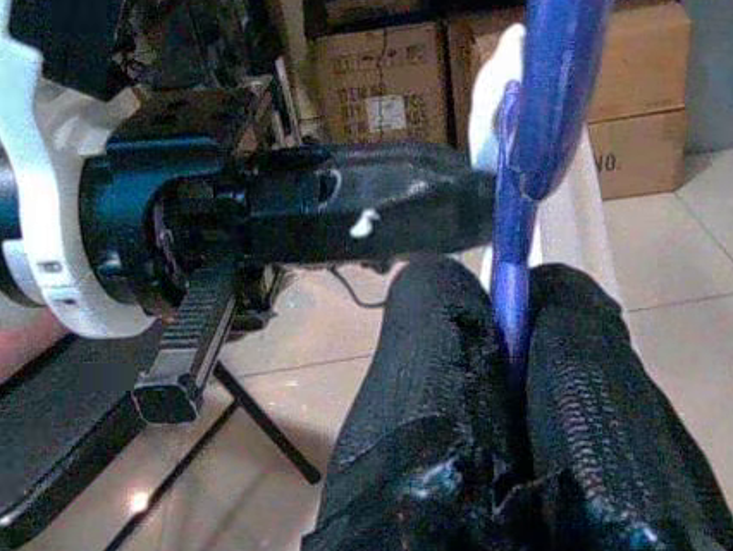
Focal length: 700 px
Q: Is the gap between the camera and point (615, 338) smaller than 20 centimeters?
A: Yes.
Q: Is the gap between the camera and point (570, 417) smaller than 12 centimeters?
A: Yes.
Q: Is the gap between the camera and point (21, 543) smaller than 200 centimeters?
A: Yes.
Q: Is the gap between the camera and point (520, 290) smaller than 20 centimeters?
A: Yes.
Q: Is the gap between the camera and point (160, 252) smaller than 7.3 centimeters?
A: No.
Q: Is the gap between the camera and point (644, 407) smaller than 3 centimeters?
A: No.
